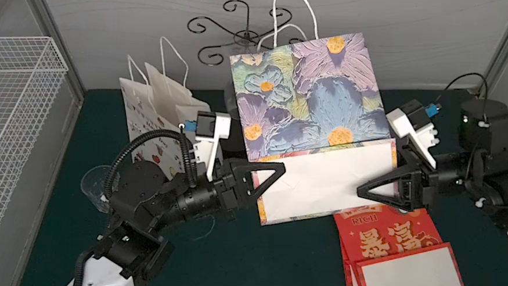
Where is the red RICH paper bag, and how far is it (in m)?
(354, 278), 0.874 m
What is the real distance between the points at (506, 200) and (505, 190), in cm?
1.3
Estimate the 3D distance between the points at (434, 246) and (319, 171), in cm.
43.9
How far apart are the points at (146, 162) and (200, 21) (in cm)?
46.2
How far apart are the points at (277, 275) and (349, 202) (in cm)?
35.1
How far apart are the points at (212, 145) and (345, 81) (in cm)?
21.9
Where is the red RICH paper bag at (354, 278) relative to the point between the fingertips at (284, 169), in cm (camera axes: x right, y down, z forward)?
15.5, 24.6, 25.5
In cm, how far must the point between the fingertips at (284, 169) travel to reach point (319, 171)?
5.0
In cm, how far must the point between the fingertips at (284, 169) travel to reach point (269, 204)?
5.6
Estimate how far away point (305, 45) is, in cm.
63.3
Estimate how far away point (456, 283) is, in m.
0.86
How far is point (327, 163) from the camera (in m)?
0.61
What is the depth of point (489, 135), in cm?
54.8
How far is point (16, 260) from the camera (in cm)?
96.1
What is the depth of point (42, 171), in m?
1.05
